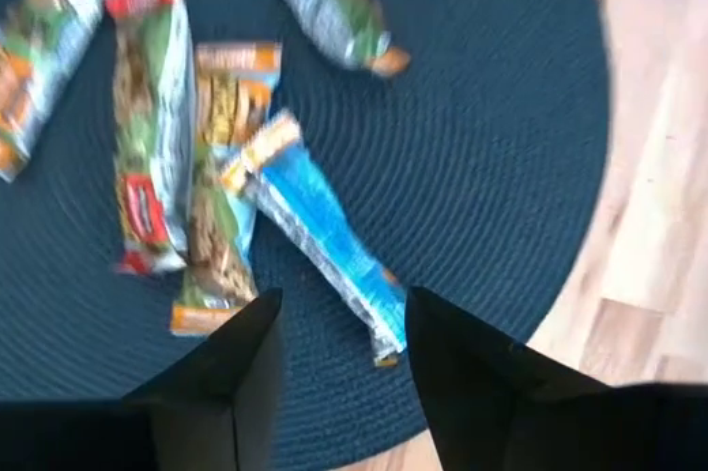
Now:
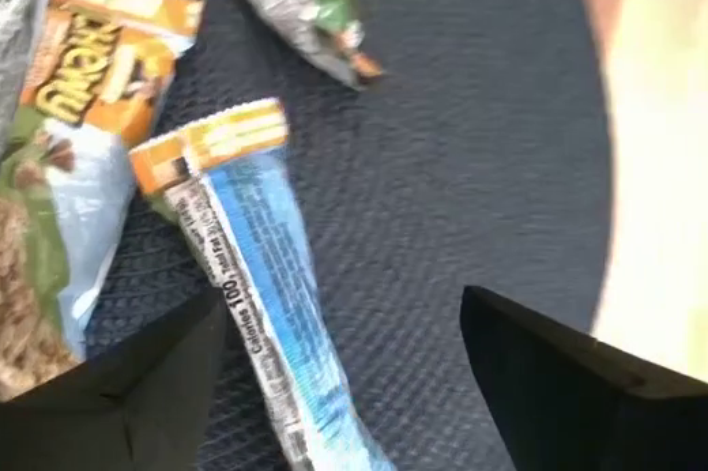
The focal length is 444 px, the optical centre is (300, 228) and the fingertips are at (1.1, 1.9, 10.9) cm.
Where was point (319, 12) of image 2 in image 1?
[355, 45]
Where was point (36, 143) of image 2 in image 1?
[209, 161]
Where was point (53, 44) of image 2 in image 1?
[206, 100]
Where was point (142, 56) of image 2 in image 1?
[252, 95]
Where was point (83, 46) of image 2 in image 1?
[221, 99]
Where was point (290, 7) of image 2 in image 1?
[336, 42]
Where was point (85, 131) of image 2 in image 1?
[232, 149]
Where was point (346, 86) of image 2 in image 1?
[383, 81]
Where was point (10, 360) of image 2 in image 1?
[221, 274]
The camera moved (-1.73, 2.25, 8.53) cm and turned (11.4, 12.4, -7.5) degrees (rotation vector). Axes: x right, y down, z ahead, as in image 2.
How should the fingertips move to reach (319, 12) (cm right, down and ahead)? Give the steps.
Match in image 1: (355, 45)
Lens distortion: small
Without the rotation = (355, 45) rotated by (-11.4, -12.4, 7.5) degrees = (274, 145)
Shift in y = 145 − 12 = 133 px
Pixels from centre = 145 − 228 = -83 px
Depth = (focal length × move down − pixels from centre × move ahead) ÷ shift = (444 × 2.25 − (-83) × 8.53) ÷ 133 = (999 − (-707.99)) ÷ 133 = 1706.99 ÷ 133 = 12.8 cm
Right of the camera = (x − centre x) × depth ÷ focal length = (319 − 300) × 12.8 ÷ 444 = 0.5 cm
Down from the camera = (y − centre y) × depth ÷ focal length = (12 − 228) × 12.8 ÷ 444 = -6.2 cm
Offset = (right, down, depth) − fingertips = (0.5, -6.2, 12.8) − (1.1, 1.9, 10.9) = (-0.6, -8.1, 1.9) cm
Between the fingers? no
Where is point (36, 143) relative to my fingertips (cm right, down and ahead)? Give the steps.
Match in image 1: (209, 161)
Lens distortion: small
Without the rotation = (209, 161) rotated by (-11.4, -12.4, 7.5) degrees = (109, 230)
Shift in y = 230 − 143 = 87 px
Pixels from centre = 230 − 228 = 2 px
Depth = (focal length × move down − pixels from centre × move ahead) ÷ shift = (444 × 2.25 − 2 × 8.53) ÷ 87 = (999 − 17.06) ÷ 87 = 981.94 ÷ 87 = 11.3 cm
Right of the camera = (x − centre x) × depth ÷ focal length = (36 − 300) × 11.3 ÷ 444 = -6.7 cm
Down from the camera = (y − centre y) × depth ÷ focal length = (143 − 228) × 11.3 ÷ 444 = -2.2 cm
Offset = (right, down, depth) − fingertips = (-6.7, -2.2, 11.3) − (1.1, 1.9, 10.9) = (-7.8, -4.1, 0.4) cm
Between the fingers? no
